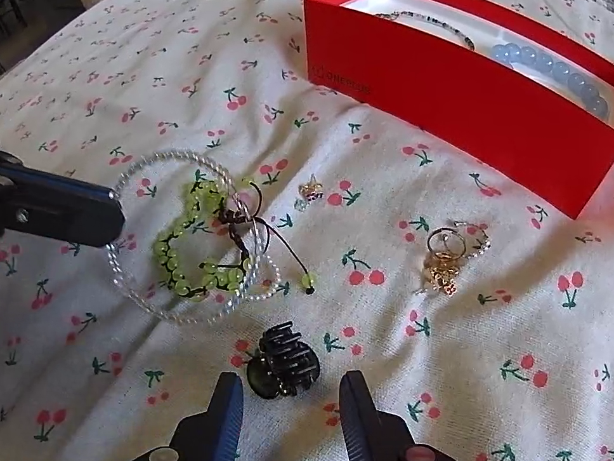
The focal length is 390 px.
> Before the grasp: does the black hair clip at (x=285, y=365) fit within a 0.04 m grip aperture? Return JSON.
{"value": true}
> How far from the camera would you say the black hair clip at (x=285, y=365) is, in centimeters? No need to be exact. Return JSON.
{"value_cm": 13}
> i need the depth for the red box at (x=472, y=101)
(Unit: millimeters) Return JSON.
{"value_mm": 156}
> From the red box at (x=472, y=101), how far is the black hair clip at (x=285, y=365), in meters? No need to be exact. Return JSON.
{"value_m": 0.14}
